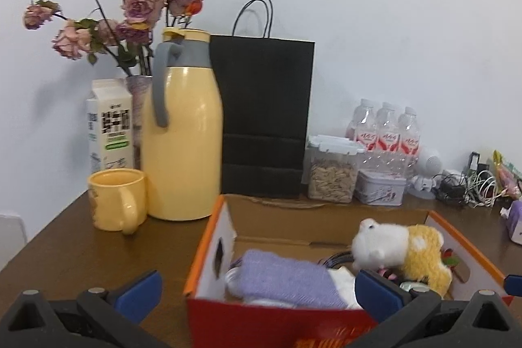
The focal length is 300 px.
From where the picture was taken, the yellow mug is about 42.0 centimetres away.
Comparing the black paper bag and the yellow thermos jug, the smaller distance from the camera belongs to the yellow thermos jug.
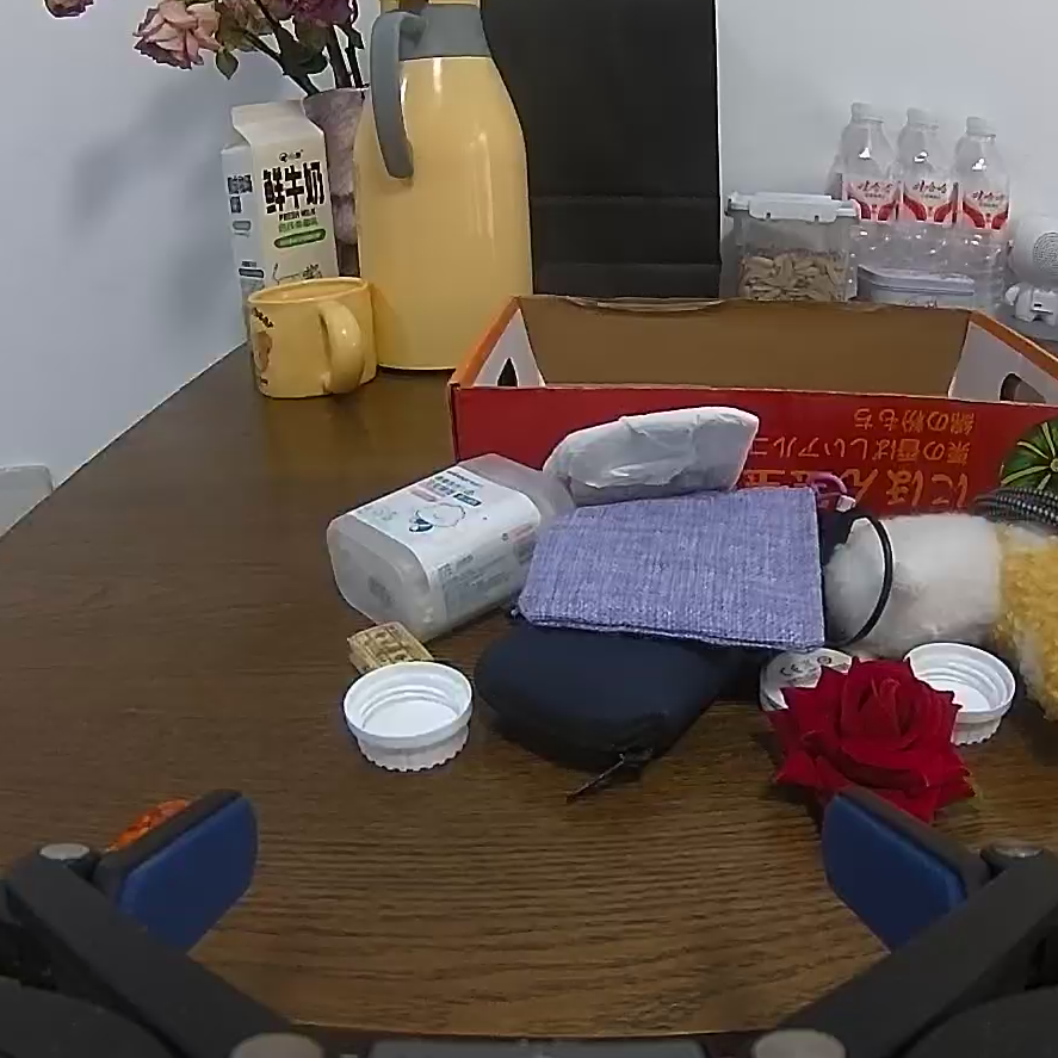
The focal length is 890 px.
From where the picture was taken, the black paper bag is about 72.7 centimetres away.
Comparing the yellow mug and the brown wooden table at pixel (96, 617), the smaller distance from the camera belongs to the brown wooden table.
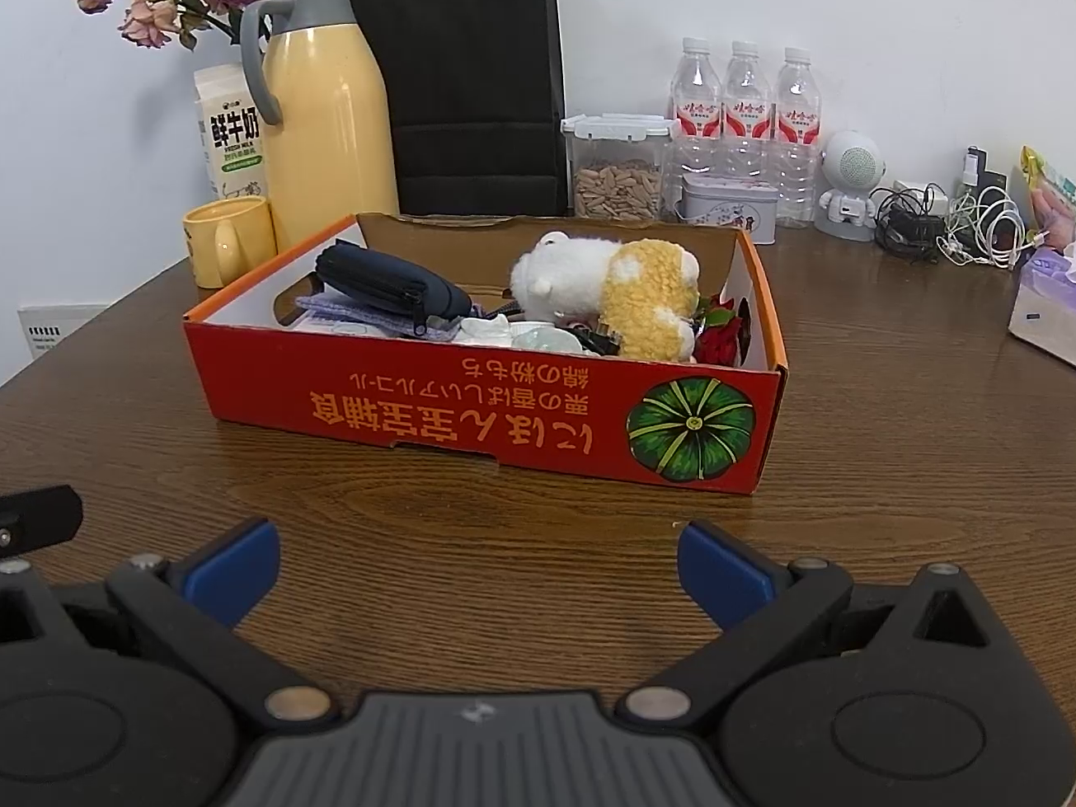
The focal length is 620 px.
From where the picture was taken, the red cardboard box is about 30.2 centimetres away.
